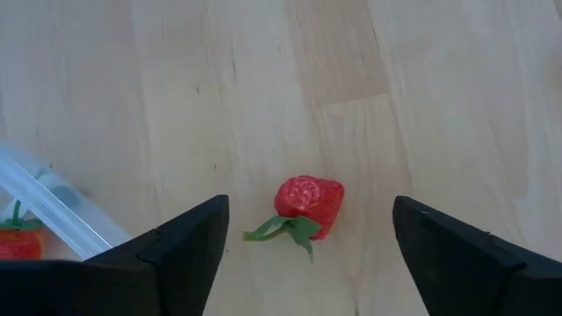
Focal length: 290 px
The depth gap between the green leafy cap at x=302, y=229 and the farther spot at x=64, y=155 is 4.2cm.
The depth gap between the spot at x=453, y=254 and the farther spot at x=420, y=161 is 7.5cm.
The depth gap between the spot at x=168, y=292 and the farther spot at x=513, y=42 is 8.8cm.
